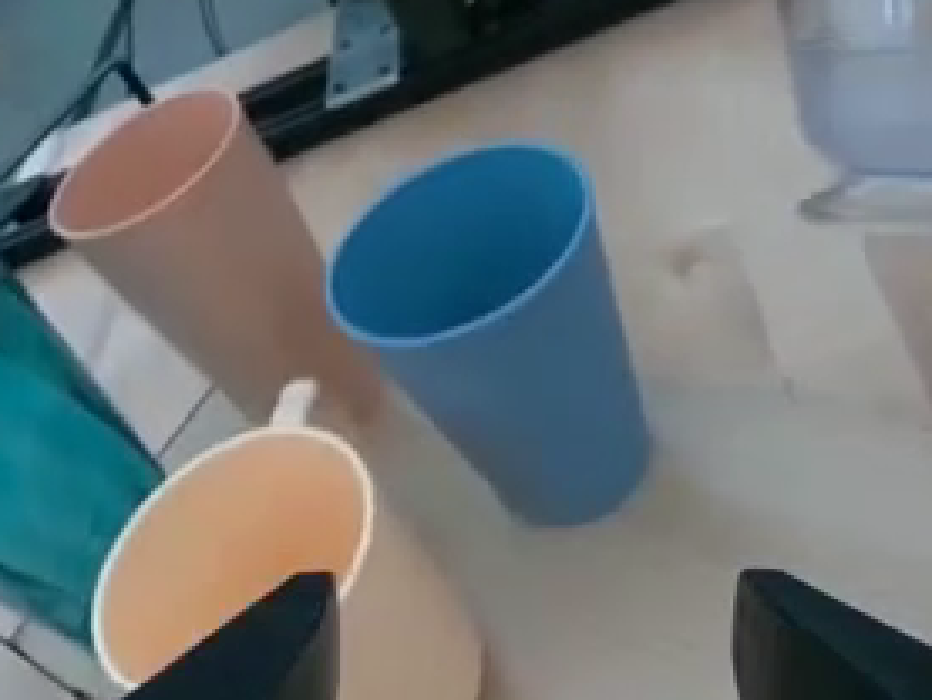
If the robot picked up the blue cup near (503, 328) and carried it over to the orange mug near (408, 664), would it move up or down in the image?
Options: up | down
down
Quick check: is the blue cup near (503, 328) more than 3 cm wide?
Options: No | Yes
Yes
